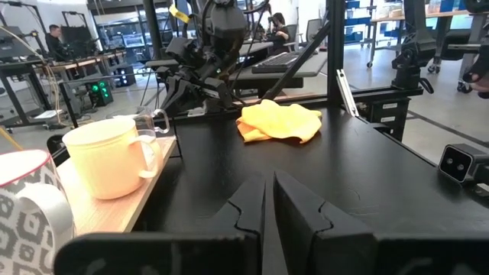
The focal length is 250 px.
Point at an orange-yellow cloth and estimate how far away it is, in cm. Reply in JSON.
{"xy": [269, 121], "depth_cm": 55.9}
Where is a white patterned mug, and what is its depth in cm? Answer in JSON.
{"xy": [36, 215], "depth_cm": 19.2}
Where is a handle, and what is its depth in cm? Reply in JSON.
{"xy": [147, 140], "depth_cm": 30.4}
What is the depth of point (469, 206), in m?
0.30
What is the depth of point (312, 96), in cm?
75.9
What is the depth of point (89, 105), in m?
3.68
